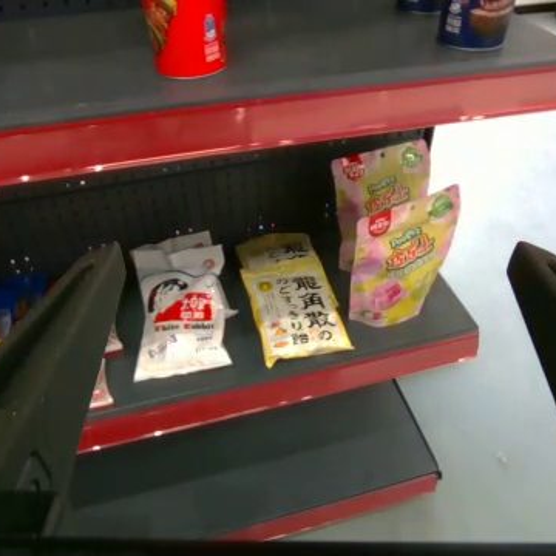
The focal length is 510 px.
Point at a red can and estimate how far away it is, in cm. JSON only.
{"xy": [181, 56], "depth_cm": 43.7}
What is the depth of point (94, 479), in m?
1.073
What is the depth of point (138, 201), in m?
0.834
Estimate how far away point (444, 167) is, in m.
2.238
